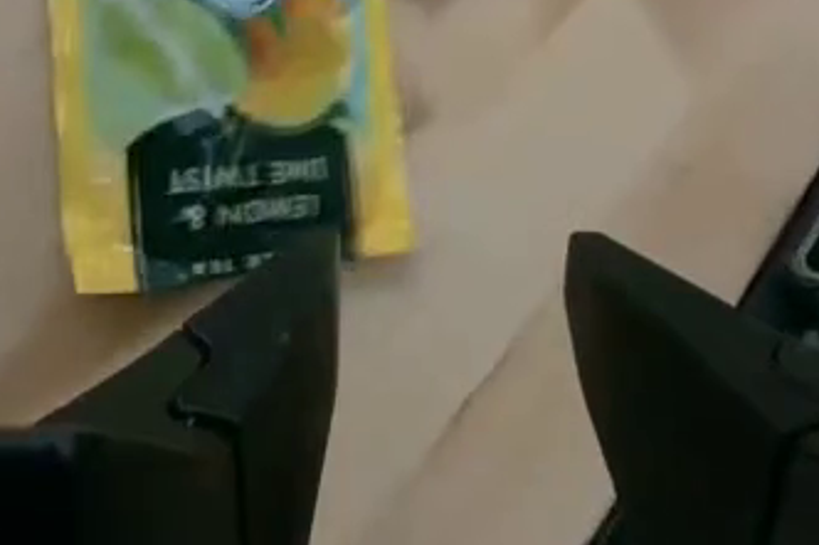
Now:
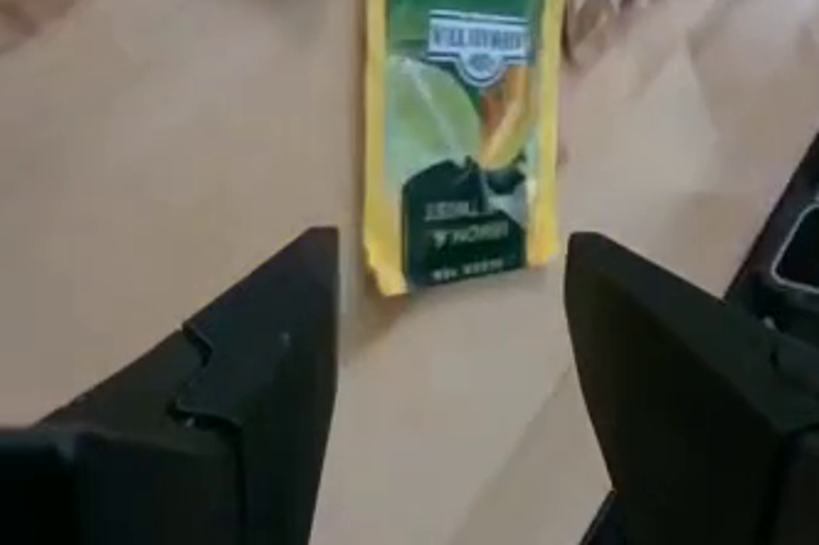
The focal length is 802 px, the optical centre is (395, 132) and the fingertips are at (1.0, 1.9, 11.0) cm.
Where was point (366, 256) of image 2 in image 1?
[65, 240]
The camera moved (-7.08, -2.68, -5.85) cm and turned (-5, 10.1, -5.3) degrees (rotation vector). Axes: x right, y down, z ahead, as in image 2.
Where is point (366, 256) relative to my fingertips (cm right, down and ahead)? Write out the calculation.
In image 1: (65, 240)
Lens distortion: small
With the camera's turn undone = (65, 240) rotated by (5, -10.1, 5.3) degrees = (-119, 136)
Shift in x = -119 − 366 = -485 px
Pixels from centre = -119 − 395 = -514 px
Depth = (focal length × move right − pixels from centre × move ahead) ÷ shift = (802 × (-7.08) − (-514) × (-5.85)) ÷ (-485) = (-5678.16 − 3006.9) ÷ (-485) = -8685.06 ÷ (-485) = 17.9 cm
Right of the camera = (x − centre x) × depth ÷ focal length = (366 − 395) × 17.9 ÷ 802 = -0.6 cm
Down from the camera = (y − centre y) × depth ÷ focal length = (256 − 132) × 17.9 ÷ 802 = 2.8 cm
From the fingertips = (right, down, depth) − fingertips = (-0.6, 2.8, 17.9) − (1.0, 1.9, 11.0) = (-1.6, 0.9, 6.9) cm
Would the fingertips close on that exact spot? no
